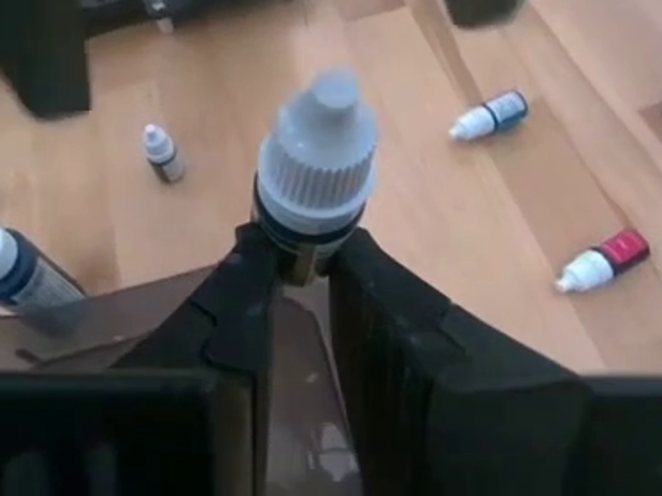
Planning a pinch grasp on the white cap near (314, 154): how wide is it?
Answer: Something like 0.017 metres.
Depth-wise, which is further back, the small bottle near (616, 256) or the white cap near (314, 154)?
Answer: Farther: the small bottle
